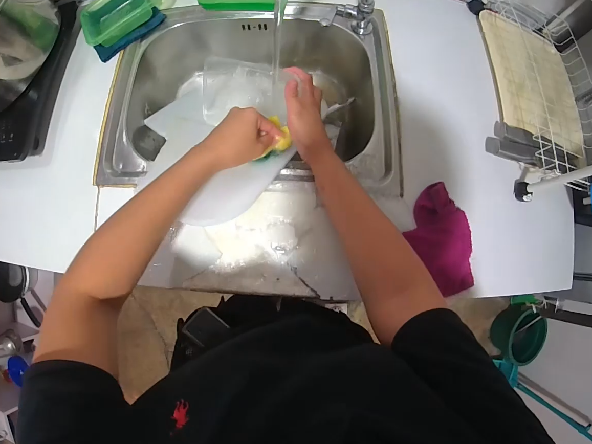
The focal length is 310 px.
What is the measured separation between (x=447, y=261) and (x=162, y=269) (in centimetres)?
40.4

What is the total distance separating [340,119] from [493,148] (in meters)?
0.313

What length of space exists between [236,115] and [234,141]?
4.3cm

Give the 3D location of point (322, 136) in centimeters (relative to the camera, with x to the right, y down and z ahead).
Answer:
(3.7, -11.4, 40.8)

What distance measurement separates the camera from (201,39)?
1.705 feet

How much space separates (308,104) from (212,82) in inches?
8.49

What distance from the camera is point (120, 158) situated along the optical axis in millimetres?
436

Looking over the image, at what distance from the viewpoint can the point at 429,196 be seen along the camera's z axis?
0.425 m

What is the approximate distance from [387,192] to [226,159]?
0.228 m

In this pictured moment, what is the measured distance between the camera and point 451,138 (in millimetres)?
435

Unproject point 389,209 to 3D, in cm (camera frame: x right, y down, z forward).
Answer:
(13.2, -1.7, 43.1)

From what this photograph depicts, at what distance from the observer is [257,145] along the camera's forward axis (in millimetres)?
388

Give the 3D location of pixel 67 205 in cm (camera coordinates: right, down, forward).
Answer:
(-37.1, -2.9, 41.4)

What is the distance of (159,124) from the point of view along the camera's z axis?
0.493 meters

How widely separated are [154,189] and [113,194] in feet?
0.574

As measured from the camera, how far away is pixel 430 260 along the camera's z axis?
41.0 cm

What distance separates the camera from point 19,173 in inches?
16.62

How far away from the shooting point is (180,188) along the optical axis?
307 millimetres
